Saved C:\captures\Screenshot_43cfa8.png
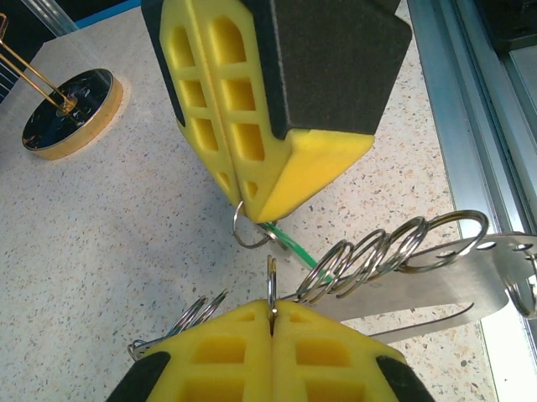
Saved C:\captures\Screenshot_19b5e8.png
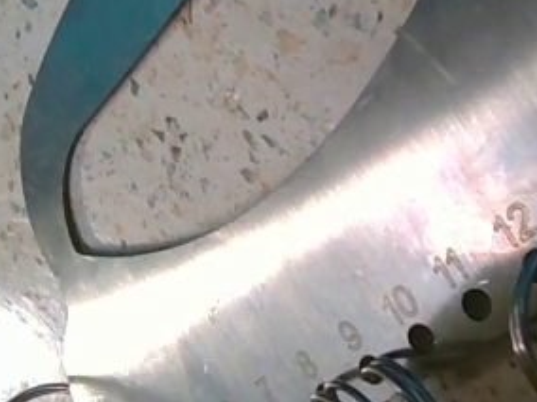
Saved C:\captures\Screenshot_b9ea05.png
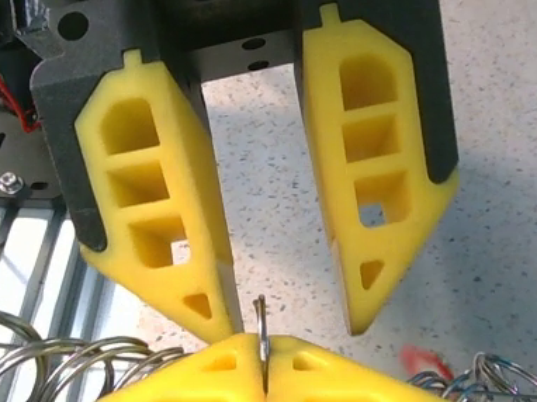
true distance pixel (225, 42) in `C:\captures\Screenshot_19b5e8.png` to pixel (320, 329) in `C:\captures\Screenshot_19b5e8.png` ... 0.04 metres
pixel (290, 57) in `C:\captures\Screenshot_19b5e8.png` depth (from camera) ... 0.10 metres
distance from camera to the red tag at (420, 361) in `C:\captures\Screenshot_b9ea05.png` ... 0.29 metres
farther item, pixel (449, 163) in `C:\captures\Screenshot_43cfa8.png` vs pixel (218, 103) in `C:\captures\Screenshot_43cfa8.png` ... pixel (449, 163) in `C:\captures\Screenshot_43cfa8.png`
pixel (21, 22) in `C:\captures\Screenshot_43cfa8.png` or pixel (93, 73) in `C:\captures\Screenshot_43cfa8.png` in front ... pixel (93, 73) in `C:\captures\Screenshot_43cfa8.png`
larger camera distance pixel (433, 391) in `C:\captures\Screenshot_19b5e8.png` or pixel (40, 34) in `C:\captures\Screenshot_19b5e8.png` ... pixel (40, 34) in `C:\captures\Screenshot_19b5e8.png`
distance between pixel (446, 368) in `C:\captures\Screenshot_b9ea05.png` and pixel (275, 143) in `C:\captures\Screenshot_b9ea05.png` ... 0.18 metres
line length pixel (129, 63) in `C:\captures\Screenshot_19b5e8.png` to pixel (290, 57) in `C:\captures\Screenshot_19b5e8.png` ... 0.03 metres
